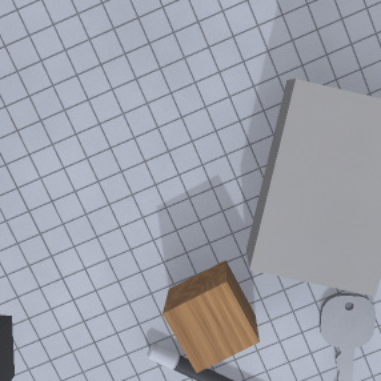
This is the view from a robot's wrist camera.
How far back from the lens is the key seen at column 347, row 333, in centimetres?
The distance between the lens and the key seen at column 347, row 333 is 25.9 cm.

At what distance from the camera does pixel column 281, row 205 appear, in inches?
The z-distance from the camera to pixel column 281, row 205 is 8.8 in.

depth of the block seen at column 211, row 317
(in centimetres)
The block seen at column 211, row 317 sits 23.3 cm from the camera.

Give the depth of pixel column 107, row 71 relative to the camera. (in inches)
From where the picture was taken, pixel column 107, row 71 is about 9.7 in away.

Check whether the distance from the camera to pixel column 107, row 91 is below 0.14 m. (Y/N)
N

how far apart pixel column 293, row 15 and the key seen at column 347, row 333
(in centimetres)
In the real scene, pixel column 293, row 15 and the key seen at column 347, row 333 are separated by 14.3 cm, point to point.

